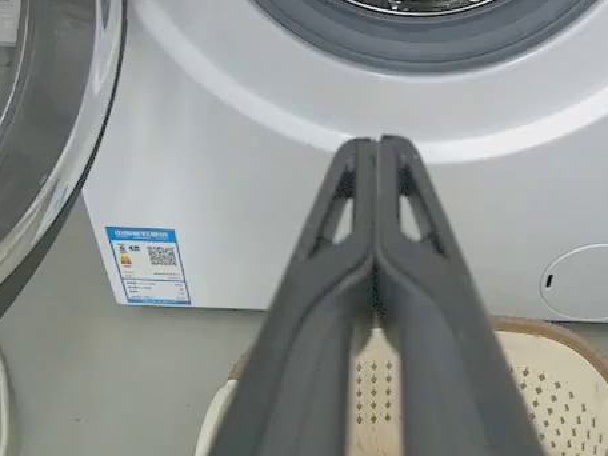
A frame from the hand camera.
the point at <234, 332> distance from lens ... 0.73 metres
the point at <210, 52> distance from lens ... 0.53 metres
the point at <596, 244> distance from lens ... 0.59 metres
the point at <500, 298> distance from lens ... 0.66 metres
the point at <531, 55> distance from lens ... 0.49 metres
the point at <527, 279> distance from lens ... 0.63 metres
